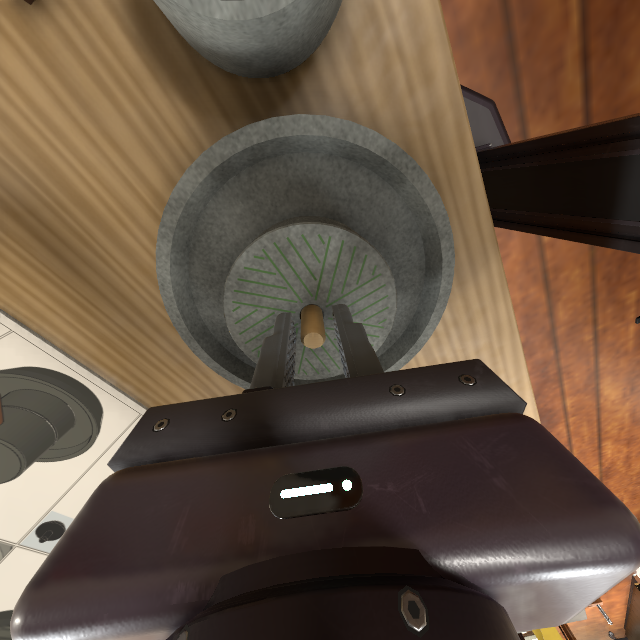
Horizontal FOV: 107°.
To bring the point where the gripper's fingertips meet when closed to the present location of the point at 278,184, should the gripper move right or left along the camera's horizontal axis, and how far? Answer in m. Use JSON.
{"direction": "left", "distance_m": 0.026}

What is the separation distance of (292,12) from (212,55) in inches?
2.57

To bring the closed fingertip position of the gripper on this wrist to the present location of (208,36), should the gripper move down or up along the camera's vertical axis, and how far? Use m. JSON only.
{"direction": "up", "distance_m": 0.152}

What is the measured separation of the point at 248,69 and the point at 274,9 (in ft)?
0.184

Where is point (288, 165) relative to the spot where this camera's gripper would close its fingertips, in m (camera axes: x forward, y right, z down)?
(0.004, -0.018, -0.111)

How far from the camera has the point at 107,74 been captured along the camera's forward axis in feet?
0.531

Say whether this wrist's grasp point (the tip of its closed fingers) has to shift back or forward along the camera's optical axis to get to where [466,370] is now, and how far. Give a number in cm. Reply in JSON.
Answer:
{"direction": "back", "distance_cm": 9.2}

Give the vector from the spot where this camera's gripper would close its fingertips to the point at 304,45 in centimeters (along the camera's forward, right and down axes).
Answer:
(-1.8, -0.5, -17.1)

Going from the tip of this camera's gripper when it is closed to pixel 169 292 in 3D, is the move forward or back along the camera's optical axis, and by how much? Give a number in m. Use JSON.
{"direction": "forward", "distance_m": 0.027}

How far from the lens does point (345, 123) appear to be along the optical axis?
0.146 meters

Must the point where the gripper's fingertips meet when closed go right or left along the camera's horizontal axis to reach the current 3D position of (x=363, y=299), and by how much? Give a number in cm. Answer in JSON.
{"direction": "right", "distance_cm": 3.6}

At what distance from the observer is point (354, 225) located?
0.190 m

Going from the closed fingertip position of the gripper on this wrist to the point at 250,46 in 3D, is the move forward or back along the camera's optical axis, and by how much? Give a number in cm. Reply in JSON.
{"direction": "back", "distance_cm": 3.4}

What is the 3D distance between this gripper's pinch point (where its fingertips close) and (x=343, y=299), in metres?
0.028

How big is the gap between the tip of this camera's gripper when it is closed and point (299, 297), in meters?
0.020

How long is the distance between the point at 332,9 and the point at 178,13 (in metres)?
0.087

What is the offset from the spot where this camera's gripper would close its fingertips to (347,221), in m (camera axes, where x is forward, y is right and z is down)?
(0.024, 0.026, -0.080)

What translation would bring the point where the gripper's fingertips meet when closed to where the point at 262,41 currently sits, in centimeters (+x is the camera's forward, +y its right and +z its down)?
(-3.7, -2.7, -15.1)

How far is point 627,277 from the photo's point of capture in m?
1.186

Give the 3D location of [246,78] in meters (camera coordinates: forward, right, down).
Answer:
(0.167, -0.052, -0.172)
